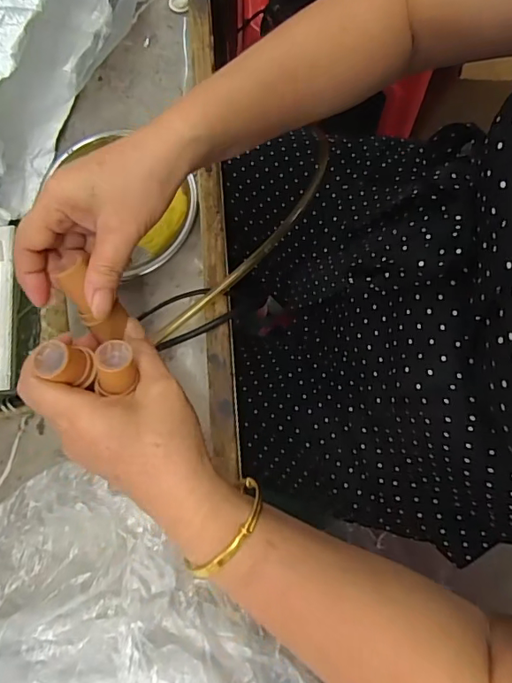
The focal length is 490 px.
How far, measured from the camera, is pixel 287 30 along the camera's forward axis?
0.295 metres

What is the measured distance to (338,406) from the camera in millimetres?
458

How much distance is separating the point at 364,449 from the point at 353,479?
0.042 metres

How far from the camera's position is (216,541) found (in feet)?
0.952

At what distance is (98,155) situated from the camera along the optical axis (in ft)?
0.887

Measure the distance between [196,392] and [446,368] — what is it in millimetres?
195

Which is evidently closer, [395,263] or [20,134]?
[395,263]

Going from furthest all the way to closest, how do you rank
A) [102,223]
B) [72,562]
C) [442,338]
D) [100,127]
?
[100,127] > [72,562] > [442,338] > [102,223]

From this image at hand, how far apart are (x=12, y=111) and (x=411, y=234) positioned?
349 mm

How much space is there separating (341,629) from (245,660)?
7.9 cm

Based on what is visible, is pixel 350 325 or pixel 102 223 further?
pixel 350 325

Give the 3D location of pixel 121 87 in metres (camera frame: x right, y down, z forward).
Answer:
(-0.128, -0.241, 0.428)

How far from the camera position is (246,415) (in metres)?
0.504

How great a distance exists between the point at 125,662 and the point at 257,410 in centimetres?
21.6

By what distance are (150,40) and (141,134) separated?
23.0 cm

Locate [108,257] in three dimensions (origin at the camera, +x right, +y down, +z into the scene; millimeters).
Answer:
(-88, -52, 287)

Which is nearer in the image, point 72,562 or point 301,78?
point 301,78

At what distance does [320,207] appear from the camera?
50.4cm

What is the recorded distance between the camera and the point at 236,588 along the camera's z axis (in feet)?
0.973

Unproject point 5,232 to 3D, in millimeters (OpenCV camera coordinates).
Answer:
(-190, -86, 365)

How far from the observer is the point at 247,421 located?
50.5 cm

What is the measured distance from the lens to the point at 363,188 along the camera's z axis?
46.0cm

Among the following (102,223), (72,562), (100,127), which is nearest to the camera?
(102,223)
